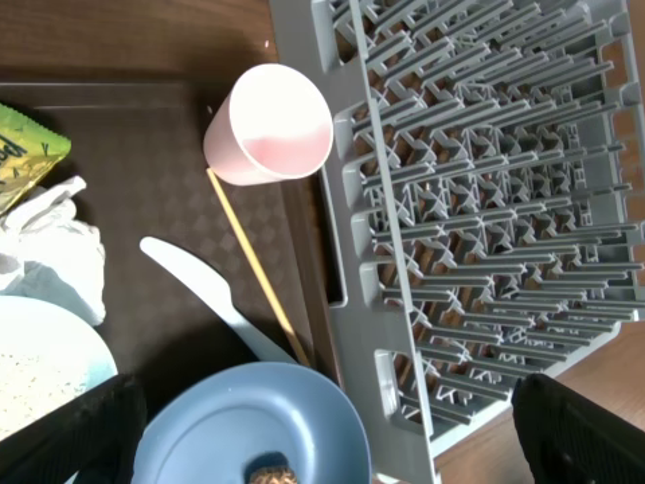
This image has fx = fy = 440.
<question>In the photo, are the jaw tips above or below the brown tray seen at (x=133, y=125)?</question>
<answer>Below</answer>
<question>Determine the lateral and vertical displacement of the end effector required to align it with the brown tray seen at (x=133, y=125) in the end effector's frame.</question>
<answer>Left by 14.0 cm, up by 1.1 cm</answer>
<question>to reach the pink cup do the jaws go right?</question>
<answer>No</answer>
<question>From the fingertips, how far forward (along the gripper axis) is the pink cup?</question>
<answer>About 26.2 cm</answer>
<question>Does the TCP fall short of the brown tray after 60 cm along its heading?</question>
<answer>No</answer>
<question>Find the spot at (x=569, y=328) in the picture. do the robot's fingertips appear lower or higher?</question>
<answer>Lower</answer>
